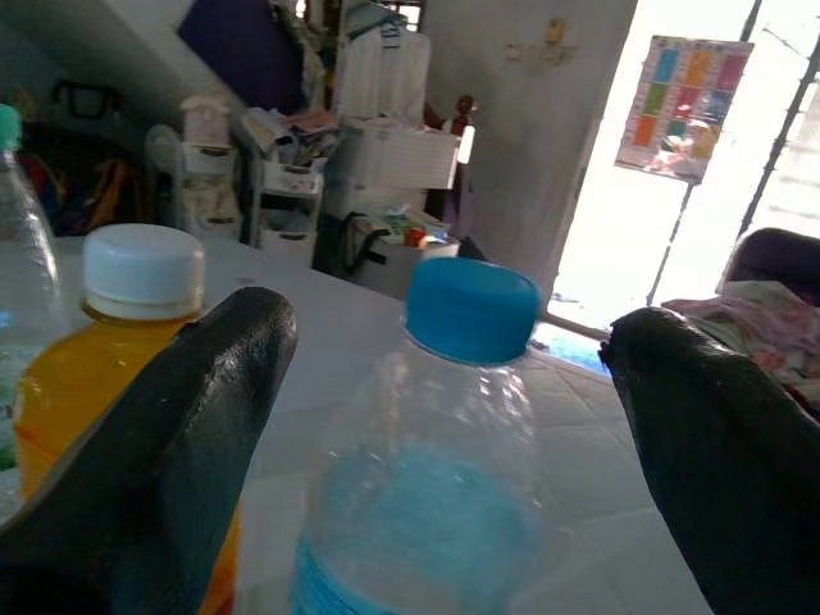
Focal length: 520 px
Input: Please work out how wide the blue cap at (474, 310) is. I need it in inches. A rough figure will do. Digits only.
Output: 1
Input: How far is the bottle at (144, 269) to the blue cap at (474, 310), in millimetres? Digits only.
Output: 86
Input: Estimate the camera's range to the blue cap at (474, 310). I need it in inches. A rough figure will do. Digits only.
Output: 4
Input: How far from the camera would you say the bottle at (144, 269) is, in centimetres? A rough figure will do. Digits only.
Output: 13
